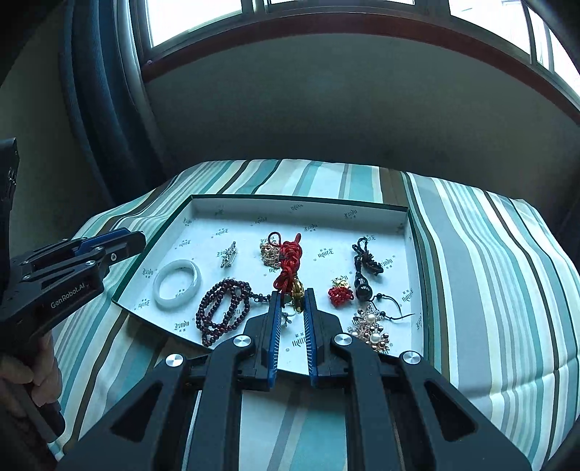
- Tell me the distance from the viewpoint to pixel [456, 276]. I need it in centimetres.
- 21 cm.
- How far is pixel [456, 276] located from the small red knot seen at [341, 292] in centimetres?
- 15 cm.
- Quick one: depth of the silver clip seen at [228, 254] in centimetres?
- 27 cm.
- Could you check which is nearer to the camera, the box seen at [152, 250] or the small red knot seen at [341, 292]?
- The small red knot.
